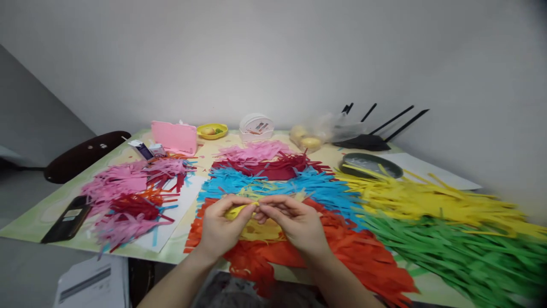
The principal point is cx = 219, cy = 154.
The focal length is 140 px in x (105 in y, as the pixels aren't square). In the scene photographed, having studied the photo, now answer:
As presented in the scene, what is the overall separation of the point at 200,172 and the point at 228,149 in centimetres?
19.7

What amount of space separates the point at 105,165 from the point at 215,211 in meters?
0.699

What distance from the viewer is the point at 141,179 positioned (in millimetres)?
529

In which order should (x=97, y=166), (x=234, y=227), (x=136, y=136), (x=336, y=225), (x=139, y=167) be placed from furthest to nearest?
1. (x=136, y=136)
2. (x=97, y=166)
3. (x=139, y=167)
4. (x=336, y=225)
5. (x=234, y=227)

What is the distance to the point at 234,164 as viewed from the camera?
57.4 cm

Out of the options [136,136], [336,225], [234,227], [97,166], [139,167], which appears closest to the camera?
[234,227]

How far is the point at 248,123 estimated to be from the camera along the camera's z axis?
2.207ft

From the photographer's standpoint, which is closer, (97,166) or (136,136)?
(97,166)

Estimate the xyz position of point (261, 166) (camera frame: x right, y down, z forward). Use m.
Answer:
(0.172, 0.065, 0.564)

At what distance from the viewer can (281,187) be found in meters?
0.465

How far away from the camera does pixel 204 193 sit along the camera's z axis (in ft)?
1.532

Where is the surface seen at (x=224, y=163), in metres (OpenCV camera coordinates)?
(0.021, 0.050, 0.606)

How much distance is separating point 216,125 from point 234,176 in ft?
1.629

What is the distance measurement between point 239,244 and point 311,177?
1.147 feet

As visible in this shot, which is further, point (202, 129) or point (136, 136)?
point (136, 136)

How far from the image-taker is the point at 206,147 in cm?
72.9

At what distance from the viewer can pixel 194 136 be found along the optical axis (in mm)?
613

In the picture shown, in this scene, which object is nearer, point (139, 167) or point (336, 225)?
point (336, 225)

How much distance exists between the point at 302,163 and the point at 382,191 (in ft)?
0.797

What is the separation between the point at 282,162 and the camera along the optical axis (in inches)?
22.66

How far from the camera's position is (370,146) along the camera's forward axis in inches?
26.42

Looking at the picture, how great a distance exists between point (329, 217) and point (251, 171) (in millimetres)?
274

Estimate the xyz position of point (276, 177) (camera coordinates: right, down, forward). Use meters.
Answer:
(0.209, 0.109, 0.497)
